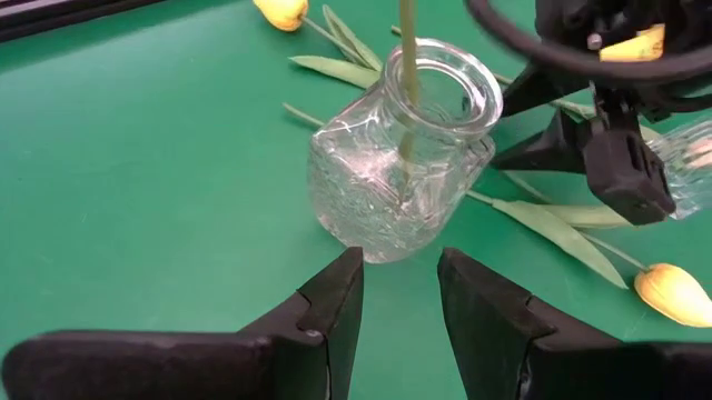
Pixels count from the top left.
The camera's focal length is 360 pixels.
distance from camera to the surface at (55, 300)?

approx. 17.7 centimeters

How much distance lies between the surface at (115, 66) and the surface at (358, 185), point to point?

approx. 20.7 centimeters

please estimate depth for the surface at (524, 41)

approx. 13.7 centimeters

How far off is the surface at (643, 333) from whoever took this picture?

approx. 24.6 centimeters

Please tell me the depth of the surface at (358, 185) as seen from the camera.

approx. 15.1 centimeters

